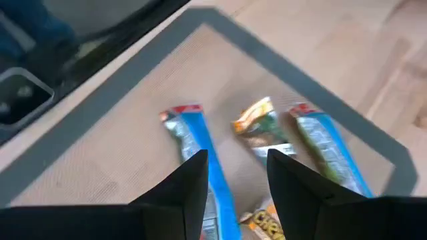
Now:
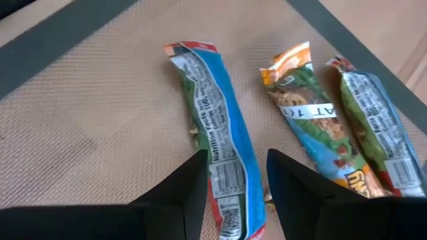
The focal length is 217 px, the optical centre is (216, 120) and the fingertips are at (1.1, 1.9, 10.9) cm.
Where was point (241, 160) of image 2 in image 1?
[214, 193]
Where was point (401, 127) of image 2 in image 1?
[347, 158]
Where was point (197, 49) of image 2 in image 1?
[183, 112]
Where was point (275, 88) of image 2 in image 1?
[245, 134]
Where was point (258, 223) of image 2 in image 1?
[231, 239]
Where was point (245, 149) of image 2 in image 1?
[217, 185]
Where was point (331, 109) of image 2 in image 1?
[289, 147]
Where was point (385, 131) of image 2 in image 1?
[337, 161]
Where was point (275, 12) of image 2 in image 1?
[247, 71]
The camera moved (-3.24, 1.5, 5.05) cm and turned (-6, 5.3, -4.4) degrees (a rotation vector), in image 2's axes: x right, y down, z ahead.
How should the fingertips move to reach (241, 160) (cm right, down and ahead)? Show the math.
Same point in image 1: (214, 193)
Lens distortion: small
Without the rotation = (214, 193) rotated by (6, -5.3, 4.4) degrees = (190, 168)
Disparity in x = 190 - 241 = -51 px
Pixels from centre = 190 - 216 = -26 px
Depth = (focal length * move right - pixels from centre * move ahead) / disparity = (217 * (-3.24) - (-26) * 5.05) / (-51) = (-703.08 - (-131.3)) / (-51) = -571.78 / (-51) = 11.2 cm
Right of the camera = (x - centre x) * depth / focal length = (241 - 216) * 11.2 / 217 = 1.3 cm
Down from the camera = (y - centre y) * depth / focal length = (160 - 120) * 11.2 / 217 = 2.1 cm
From the fingertips = (right, down, depth) - fingertips = (1.3, 2.1, 11.2) - (1.1, 1.9, 10.9) = (0.2, 0.2, 0.3) cm
Between the fingers? yes
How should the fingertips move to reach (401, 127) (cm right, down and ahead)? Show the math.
Same point in image 1: (347, 158)
Lens distortion: small
Without the rotation = (347, 158) rotated by (6, -5.3, 4.4) degrees = (317, 142)
Disparity in x = 317 - 401 = -84 px
Pixels from centre = 317 - 216 = 101 px
Depth = (focal length * move right - pixels from centre * move ahead) / disparity = (217 * (-3.24) - 101 * 5.05) / (-84) = (-703.08 - 510.05) / (-84) = -1213.13 / (-84) = 14.4 cm
Right of the camera = (x - centre x) * depth / focal length = (401 - 216) * 14.4 / 217 = 12.3 cm
Down from the camera = (y - centre y) * depth / focal length = (127 - 120) * 14.4 / 217 = 0.5 cm
From the fingertips = (right, down, depth) - fingertips = (12.3, 0.5, 14.4) - (1.1, 1.9, 10.9) = (11.2, -1.4, 3.5) cm
Between the fingers? no
